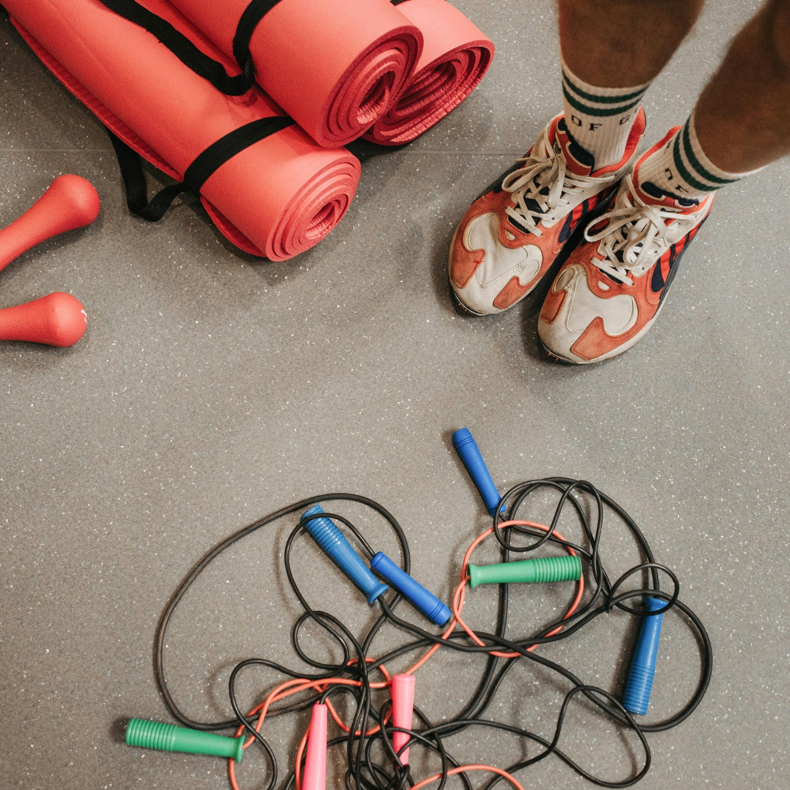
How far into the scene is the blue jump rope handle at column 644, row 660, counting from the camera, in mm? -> 951 mm
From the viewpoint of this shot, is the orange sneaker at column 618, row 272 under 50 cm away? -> no
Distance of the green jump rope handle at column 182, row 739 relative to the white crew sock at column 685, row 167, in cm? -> 77 cm
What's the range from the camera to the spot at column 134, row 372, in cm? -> 101 cm
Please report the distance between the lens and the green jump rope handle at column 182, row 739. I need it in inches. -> 35 in
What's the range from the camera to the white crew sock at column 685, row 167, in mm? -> 861 mm
